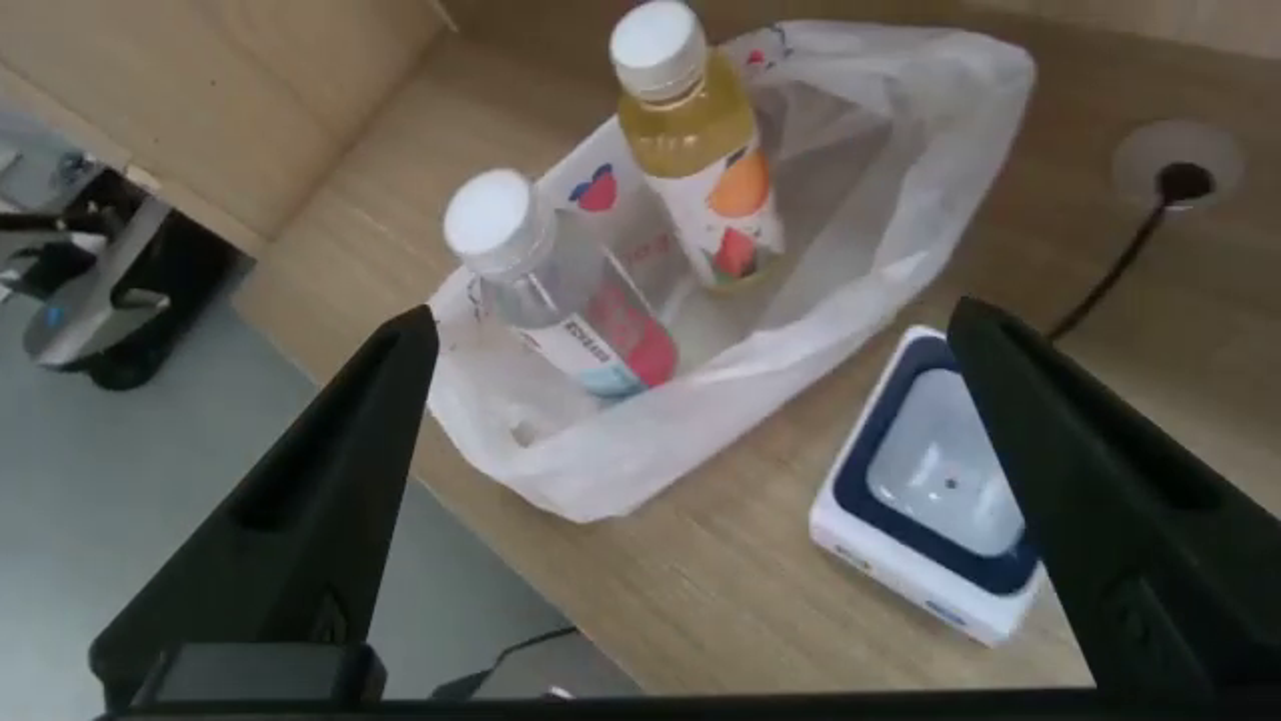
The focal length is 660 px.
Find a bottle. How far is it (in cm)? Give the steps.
Position in the image: (557, 283)
Edge pixels: (515, 329), (603, 247)
Size in pixels = √((603 − 515)² + (329 − 247)²) = 120 px
Actual size ≈ 5.0 cm
Distance from the camera = focal length × actual size / size in pixels = 660 × 5.0 / 120 = 27.5 cm
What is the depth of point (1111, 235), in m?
0.351
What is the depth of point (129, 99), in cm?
49.7
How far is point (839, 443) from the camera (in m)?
0.357
